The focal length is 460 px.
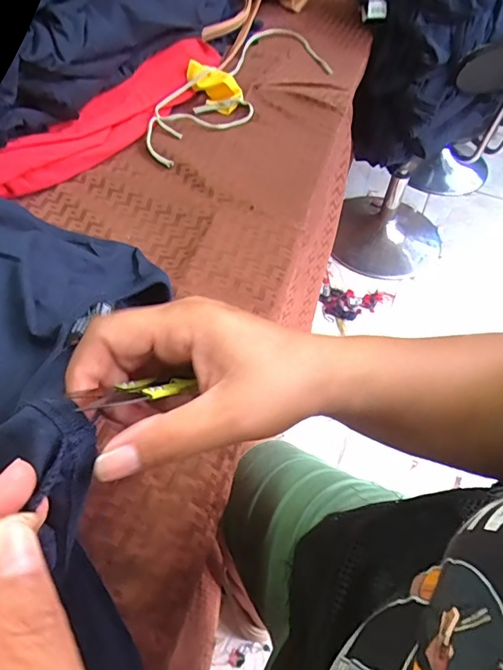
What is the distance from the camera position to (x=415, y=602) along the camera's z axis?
25.4 centimetres

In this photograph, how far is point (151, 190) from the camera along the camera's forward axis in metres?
0.546

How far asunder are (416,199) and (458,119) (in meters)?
0.662

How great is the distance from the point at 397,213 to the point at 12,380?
1.466 meters

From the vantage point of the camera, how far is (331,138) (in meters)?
0.651

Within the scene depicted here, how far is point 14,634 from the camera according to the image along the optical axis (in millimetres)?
111

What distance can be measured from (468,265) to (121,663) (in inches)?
58.69

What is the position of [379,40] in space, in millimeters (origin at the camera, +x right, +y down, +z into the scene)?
(243, -563, 882)

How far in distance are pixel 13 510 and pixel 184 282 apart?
319 mm

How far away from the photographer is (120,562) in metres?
0.294

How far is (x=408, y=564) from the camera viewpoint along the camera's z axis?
286mm

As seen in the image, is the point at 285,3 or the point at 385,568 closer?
the point at 385,568

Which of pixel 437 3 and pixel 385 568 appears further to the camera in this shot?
pixel 437 3

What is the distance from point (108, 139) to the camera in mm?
584

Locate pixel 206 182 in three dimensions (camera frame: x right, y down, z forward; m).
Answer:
(-0.054, -0.183, 0.556)

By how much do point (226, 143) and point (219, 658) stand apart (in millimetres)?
859

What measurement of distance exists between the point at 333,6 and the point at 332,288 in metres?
0.695

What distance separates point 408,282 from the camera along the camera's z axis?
4.713 feet

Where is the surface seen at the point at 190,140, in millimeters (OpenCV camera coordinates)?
(-82, -262, 625)

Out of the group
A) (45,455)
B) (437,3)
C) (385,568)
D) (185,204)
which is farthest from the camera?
(437,3)

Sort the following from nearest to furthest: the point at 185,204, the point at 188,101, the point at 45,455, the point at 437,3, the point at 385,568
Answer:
the point at 45,455, the point at 385,568, the point at 185,204, the point at 188,101, the point at 437,3

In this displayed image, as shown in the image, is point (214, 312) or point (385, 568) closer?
point (214, 312)

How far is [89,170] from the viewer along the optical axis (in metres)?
0.570
